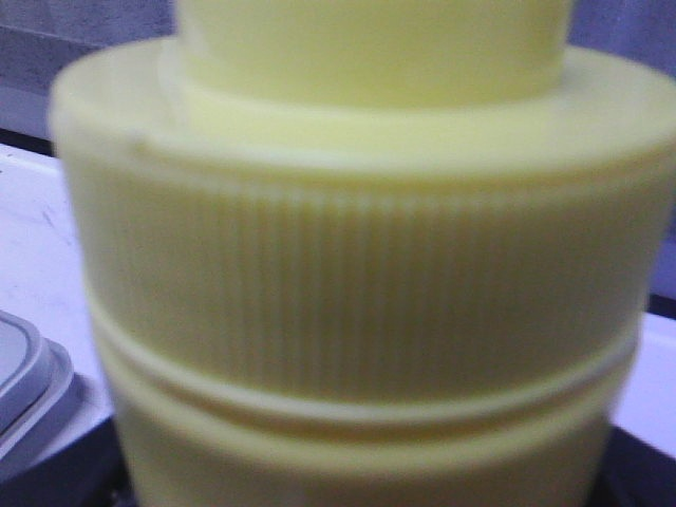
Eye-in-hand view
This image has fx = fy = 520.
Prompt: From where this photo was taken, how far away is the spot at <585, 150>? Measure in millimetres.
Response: Roughly 119 mm.

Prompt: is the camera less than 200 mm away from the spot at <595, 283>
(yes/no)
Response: yes

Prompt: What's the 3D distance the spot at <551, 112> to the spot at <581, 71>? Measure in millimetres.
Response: Straight line: 52 mm.

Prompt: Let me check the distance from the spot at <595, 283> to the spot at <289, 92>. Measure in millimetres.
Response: Estimated: 80 mm.

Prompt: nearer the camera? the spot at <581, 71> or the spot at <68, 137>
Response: Looks like the spot at <68, 137>.

